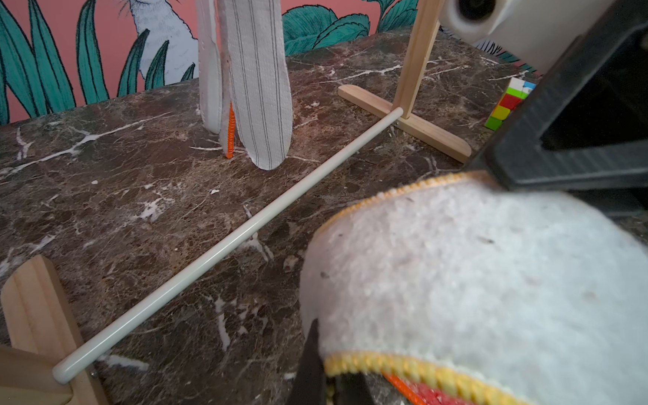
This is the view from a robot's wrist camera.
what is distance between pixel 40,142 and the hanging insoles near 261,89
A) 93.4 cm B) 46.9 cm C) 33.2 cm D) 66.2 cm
C)

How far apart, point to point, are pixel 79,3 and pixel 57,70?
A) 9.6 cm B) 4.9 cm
A)

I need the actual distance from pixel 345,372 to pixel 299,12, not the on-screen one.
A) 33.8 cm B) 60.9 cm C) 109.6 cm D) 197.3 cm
B)

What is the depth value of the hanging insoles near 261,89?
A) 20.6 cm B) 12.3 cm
A)

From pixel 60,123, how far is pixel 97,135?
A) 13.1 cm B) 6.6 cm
B)

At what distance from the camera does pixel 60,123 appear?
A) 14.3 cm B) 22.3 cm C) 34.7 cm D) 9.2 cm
C)

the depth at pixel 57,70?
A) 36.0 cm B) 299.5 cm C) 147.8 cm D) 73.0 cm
A)

